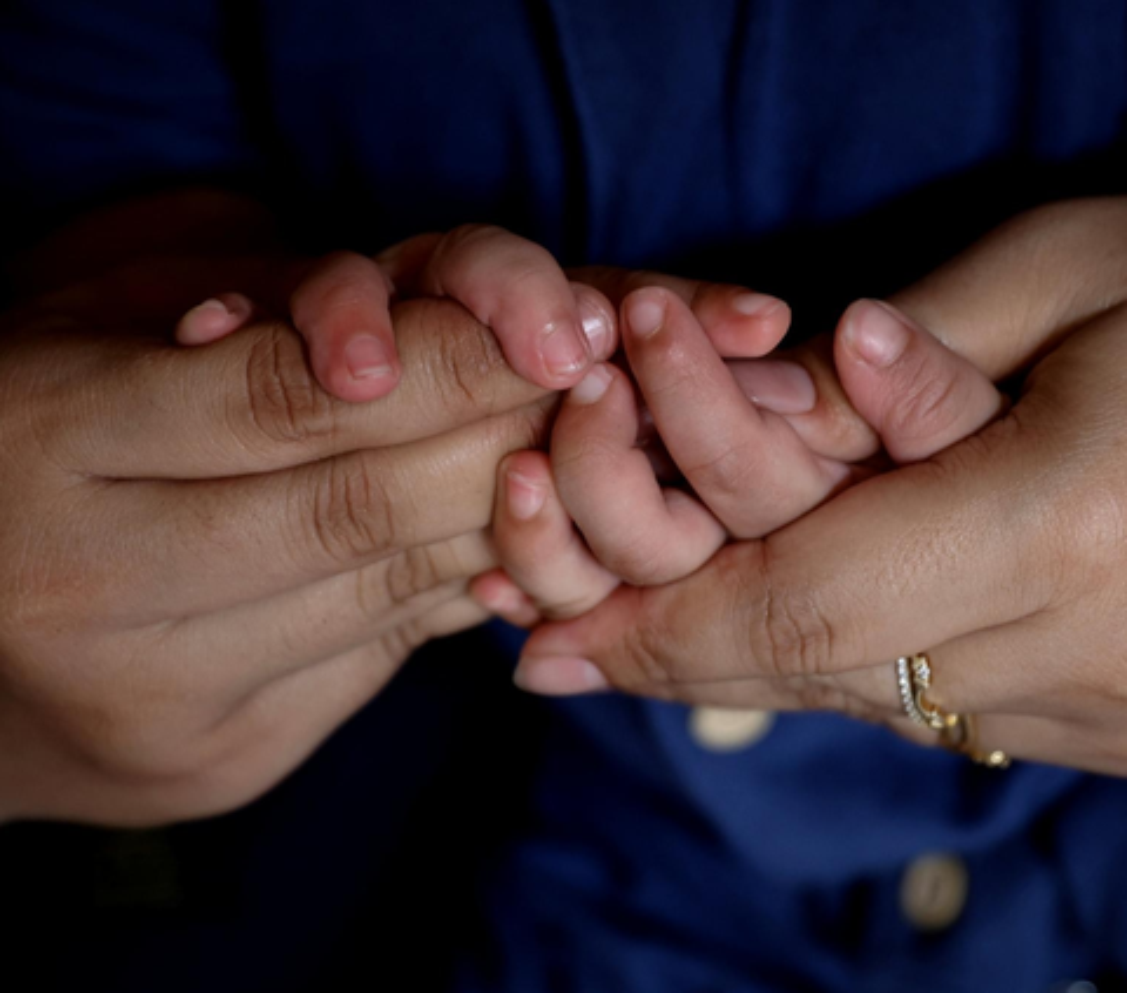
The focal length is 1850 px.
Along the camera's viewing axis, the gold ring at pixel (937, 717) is 231 mm out.
